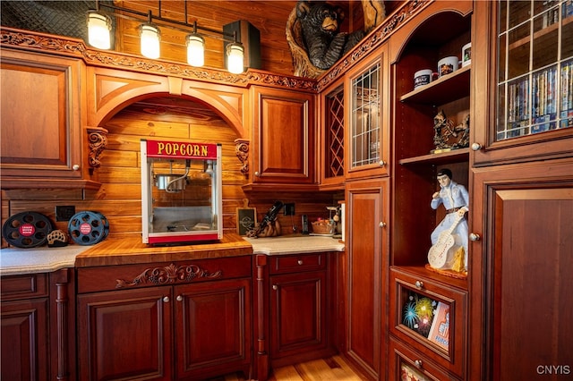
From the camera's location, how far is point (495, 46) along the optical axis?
97 centimetres

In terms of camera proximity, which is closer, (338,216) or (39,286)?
(39,286)

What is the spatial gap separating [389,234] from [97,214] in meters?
1.98

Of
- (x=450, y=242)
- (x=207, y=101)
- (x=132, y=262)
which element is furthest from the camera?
(x=207, y=101)

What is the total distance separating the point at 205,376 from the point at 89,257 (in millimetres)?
1003

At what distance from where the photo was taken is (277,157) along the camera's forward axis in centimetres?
202

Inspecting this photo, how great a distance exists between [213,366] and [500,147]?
74.7 inches

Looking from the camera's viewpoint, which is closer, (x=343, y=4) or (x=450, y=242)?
(x=450, y=242)

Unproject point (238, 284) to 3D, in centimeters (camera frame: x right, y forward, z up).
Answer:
(-31, 167, -61)

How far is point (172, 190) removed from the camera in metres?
1.71

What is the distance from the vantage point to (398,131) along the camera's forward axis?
1422 mm

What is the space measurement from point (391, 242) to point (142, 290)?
1.43 m

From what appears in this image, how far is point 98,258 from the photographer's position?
1.41 m

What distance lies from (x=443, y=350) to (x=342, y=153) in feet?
4.35

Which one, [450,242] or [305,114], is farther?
[305,114]

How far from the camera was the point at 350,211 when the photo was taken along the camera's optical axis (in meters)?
1.77

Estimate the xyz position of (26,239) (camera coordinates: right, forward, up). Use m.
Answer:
(-1.72, 1.73, -0.32)

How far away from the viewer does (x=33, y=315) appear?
1329 mm

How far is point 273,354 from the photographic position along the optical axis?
1.75 m

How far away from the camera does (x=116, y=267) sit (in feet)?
4.77

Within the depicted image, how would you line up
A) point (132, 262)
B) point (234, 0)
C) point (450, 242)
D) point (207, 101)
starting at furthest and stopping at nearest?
point (234, 0) > point (207, 101) > point (132, 262) > point (450, 242)

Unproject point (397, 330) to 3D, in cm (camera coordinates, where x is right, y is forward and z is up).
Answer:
(59, 139, -75)

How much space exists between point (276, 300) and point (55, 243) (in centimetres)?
155
